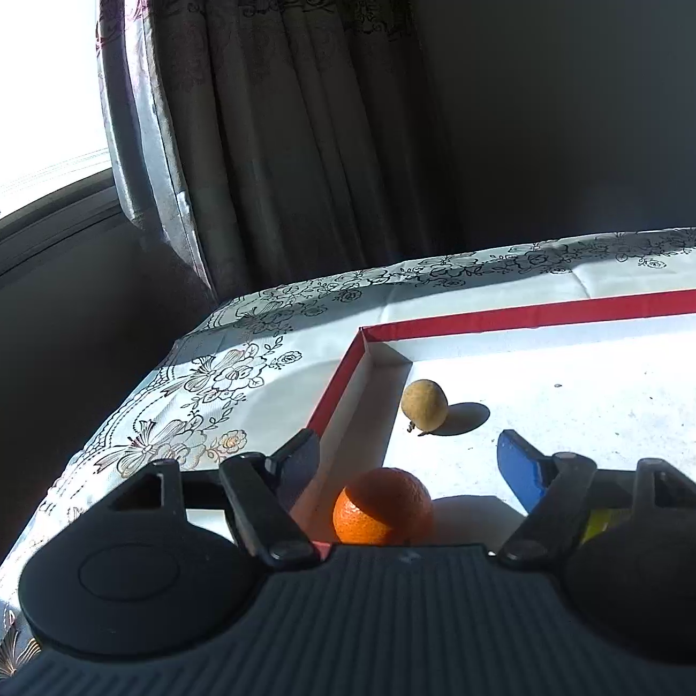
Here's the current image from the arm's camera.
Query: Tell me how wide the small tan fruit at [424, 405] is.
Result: around 26 millimetres
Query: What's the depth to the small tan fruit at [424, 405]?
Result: around 224 millimetres
